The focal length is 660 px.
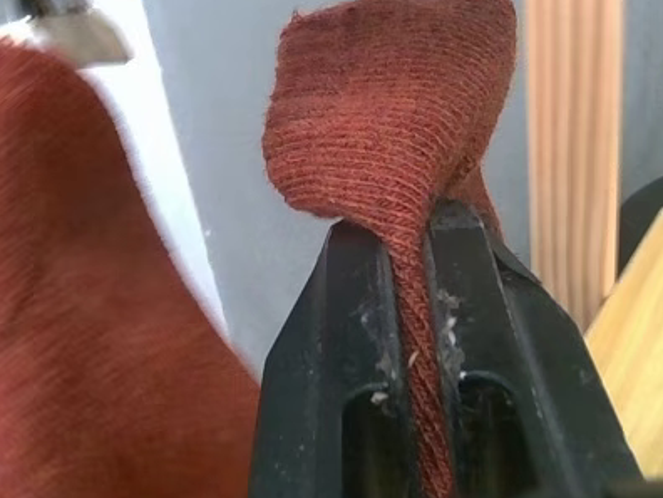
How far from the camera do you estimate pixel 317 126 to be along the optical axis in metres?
0.095

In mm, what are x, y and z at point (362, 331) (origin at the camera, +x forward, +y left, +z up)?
(71, -3, -9)

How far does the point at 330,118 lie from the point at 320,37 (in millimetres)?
18

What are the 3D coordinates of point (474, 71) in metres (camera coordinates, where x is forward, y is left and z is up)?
(0.100, -0.023, 0.028)

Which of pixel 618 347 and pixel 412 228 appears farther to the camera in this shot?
pixel 618 347

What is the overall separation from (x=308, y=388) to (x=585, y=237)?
332mm

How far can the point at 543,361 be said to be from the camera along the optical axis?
67 millimetres

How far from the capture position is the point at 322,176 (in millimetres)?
92

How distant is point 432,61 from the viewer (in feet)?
0.326

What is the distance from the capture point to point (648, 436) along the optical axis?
11.24 inches

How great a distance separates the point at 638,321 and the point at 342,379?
1.067 feet

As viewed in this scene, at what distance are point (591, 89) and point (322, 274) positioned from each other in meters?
0.286

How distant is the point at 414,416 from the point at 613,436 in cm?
2.1

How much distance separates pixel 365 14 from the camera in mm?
106

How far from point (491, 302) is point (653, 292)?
1.096 ft

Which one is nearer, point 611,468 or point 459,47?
point 611,468

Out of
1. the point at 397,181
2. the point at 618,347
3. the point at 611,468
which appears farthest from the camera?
the point at 618,347

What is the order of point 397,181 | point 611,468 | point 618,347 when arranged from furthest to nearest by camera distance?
point 618,347 → point 397,181 → point 611,468

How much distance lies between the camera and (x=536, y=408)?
62mm

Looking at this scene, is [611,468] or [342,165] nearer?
[611,468]

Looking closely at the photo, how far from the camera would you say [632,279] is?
1.227ft

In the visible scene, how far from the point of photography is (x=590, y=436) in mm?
62

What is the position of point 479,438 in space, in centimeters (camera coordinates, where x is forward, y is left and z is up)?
(6.5, -1.4, -1.8)
